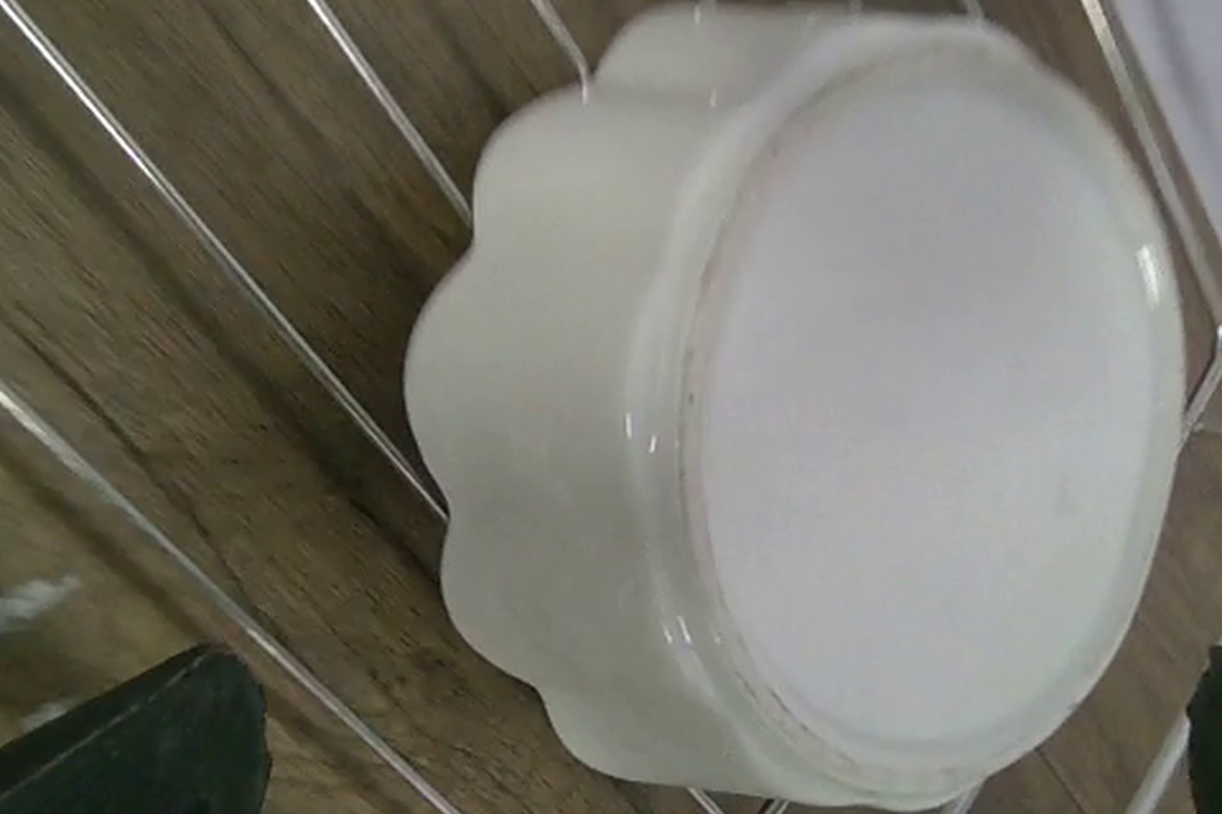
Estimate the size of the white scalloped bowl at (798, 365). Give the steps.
Actual span ~ 10.5 cm
Edges: (764, 794), (821, 12)
Apparent span = sqrt((821 - 764)**2 + (794 - 12)**2) = 784 px
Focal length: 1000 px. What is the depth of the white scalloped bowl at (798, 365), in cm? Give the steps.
Depth = focal length * actual span / apparent span = 1000 * 10.5 / 784 = 13.4 cm
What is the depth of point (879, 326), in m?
0.13
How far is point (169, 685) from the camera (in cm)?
8.0
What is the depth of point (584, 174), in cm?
12.7
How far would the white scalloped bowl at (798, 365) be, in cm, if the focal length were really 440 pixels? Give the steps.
Depth = focal length * actual span / apparent span = 440 * 10.5 / 784 = 5.9 cm
